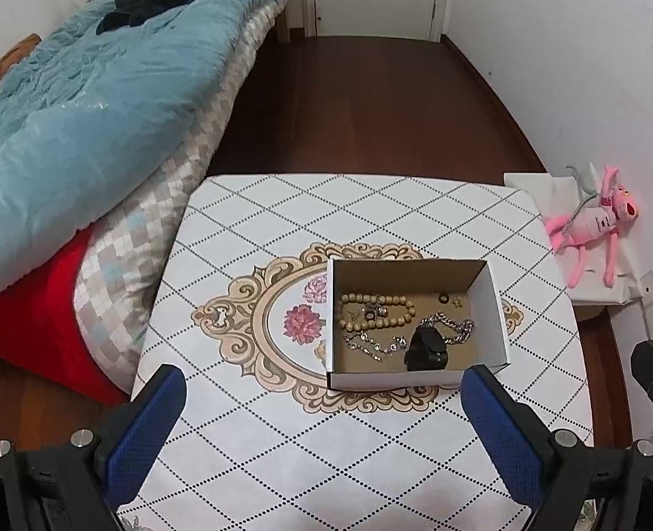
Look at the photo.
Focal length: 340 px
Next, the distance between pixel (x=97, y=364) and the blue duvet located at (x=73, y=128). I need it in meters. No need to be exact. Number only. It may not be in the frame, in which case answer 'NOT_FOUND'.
0.35

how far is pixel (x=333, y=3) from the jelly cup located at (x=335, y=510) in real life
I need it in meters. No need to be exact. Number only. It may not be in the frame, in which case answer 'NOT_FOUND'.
NOT_FOUND

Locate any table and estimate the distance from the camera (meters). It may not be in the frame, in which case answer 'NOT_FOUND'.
(x=264, y=472), 0.29 meters

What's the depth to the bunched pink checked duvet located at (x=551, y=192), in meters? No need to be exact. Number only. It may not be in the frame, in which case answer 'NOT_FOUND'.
NOT_FOUND

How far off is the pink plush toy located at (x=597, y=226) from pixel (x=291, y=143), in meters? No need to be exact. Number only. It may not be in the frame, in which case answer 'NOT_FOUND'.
1.08

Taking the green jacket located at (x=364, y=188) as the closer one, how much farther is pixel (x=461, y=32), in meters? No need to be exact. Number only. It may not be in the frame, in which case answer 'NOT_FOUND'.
NOT_FOUND

